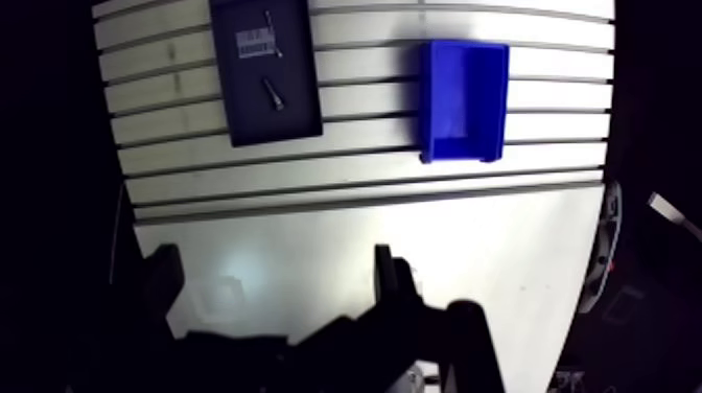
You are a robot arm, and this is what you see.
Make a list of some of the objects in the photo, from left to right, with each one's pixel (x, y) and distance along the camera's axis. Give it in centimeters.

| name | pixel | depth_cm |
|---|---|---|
| dark gray tray | [255, 40] | 48.4 |
| blue plastic bin | [464, 84] | 52.5 |

